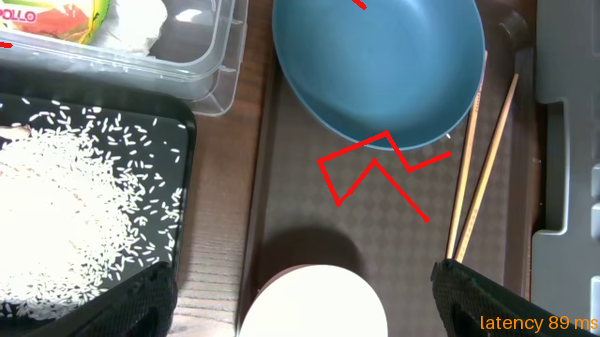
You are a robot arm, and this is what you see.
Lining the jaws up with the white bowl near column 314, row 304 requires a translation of 0.4in to the right and 5.0in down.
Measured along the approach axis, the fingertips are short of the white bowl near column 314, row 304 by 3.7in.
